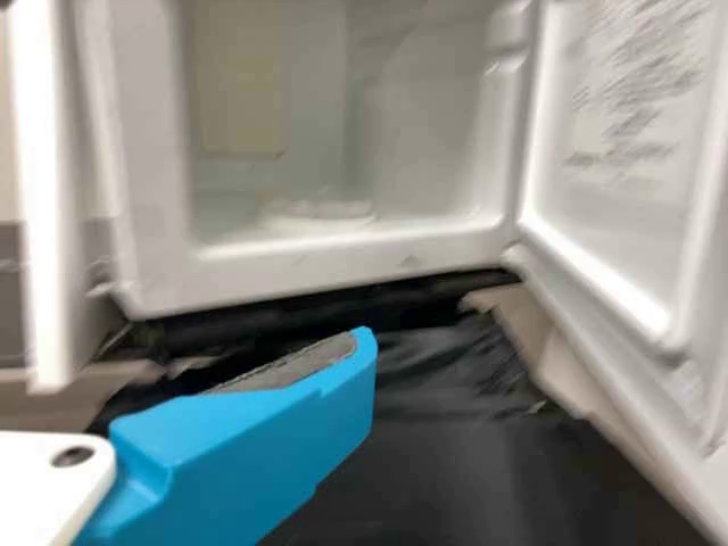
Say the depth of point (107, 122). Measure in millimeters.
265 mm
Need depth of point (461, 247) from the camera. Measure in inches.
16.1 in
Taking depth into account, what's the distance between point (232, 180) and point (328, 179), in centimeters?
9.9 cm
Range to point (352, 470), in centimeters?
29.8 cm
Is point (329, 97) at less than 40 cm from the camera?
no
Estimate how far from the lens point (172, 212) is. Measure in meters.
0.290 m
